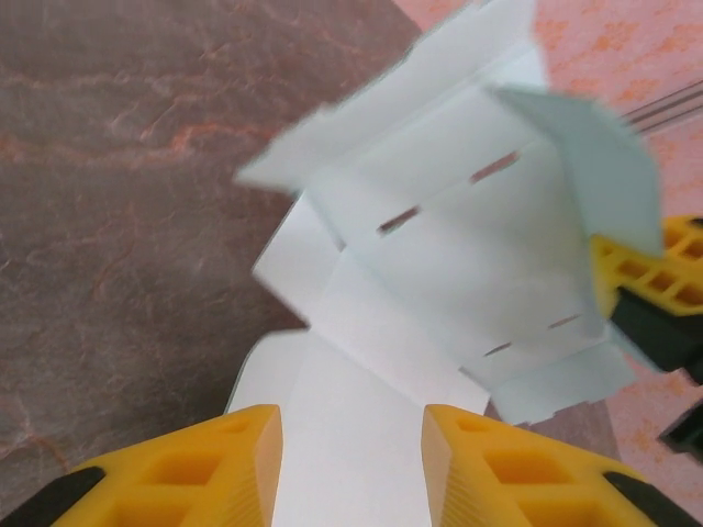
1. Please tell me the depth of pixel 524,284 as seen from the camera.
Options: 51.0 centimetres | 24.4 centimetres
24.4 centimetres
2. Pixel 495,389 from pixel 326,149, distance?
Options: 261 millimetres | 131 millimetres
261 millimetres
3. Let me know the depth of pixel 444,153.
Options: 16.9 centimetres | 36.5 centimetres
16.9 centimetres
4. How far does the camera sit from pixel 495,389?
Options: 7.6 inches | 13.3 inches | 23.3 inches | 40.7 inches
13.3 inches
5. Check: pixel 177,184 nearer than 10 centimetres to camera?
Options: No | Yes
No
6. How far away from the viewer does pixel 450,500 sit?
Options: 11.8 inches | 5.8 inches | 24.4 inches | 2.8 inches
2.8 inches
